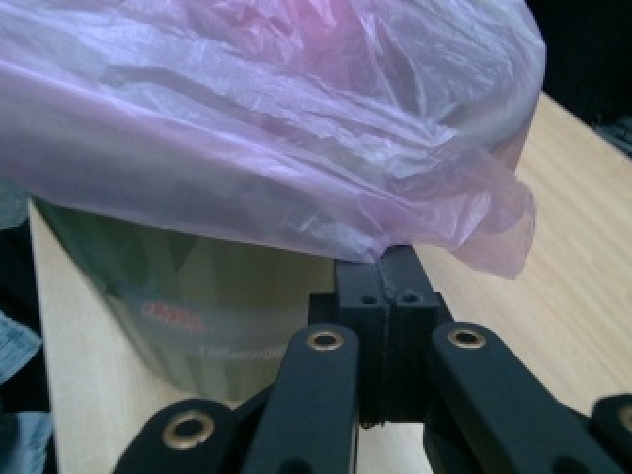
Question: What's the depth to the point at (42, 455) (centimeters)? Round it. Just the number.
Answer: 29

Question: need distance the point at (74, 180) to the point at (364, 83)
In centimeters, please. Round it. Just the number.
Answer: 7

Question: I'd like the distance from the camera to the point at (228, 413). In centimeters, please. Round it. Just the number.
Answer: 6

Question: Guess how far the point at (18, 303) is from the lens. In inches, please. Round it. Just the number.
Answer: 13

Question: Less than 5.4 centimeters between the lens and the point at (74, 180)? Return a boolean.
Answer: False

